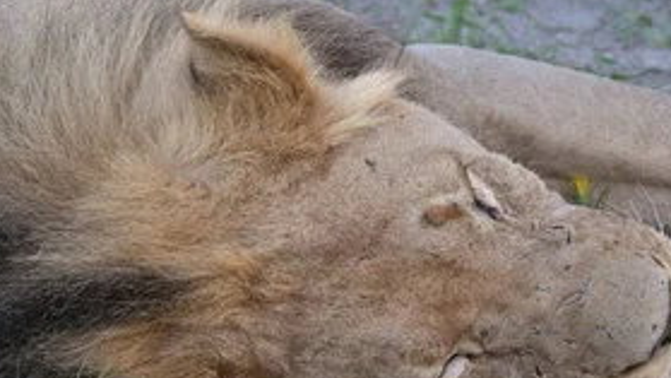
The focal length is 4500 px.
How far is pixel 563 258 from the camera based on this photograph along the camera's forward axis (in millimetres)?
6980

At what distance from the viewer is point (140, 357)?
23.0 feet

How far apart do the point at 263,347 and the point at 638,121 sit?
185cm

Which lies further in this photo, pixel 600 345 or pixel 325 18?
pixel 325 18

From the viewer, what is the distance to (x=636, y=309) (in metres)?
6.88

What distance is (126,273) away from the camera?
6.91 m

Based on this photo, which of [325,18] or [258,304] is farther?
[325,18]

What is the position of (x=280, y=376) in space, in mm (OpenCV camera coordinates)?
(-86, 292, 7009)

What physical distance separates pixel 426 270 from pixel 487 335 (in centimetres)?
14

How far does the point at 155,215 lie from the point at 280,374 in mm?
316

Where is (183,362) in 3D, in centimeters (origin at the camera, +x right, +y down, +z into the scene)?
(-24, 27, 702)

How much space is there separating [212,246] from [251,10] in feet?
4.18

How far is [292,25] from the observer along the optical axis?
8057mm

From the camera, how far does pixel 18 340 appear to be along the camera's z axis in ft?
22.9

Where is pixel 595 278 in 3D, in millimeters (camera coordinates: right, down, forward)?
(400, 137, 6919)

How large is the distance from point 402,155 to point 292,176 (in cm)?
26

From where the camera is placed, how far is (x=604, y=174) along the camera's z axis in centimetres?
861

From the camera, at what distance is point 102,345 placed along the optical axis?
699 centimetres

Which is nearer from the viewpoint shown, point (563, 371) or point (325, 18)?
point (563, 371)

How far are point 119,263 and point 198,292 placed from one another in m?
0.13

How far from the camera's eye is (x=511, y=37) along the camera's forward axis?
1153cm
